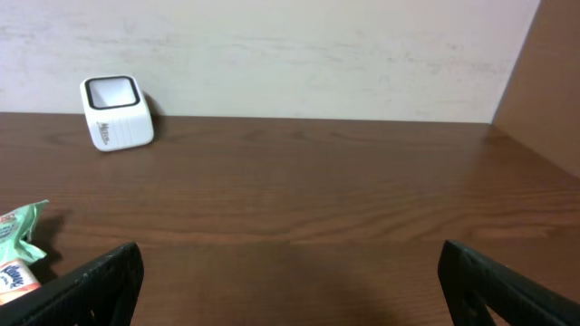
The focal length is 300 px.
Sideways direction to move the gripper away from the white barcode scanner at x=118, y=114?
Right.
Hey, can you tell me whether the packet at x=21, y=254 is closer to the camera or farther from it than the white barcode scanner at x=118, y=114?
Closer.
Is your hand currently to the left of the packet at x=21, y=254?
No.
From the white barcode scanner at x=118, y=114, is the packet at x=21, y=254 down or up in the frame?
Down.
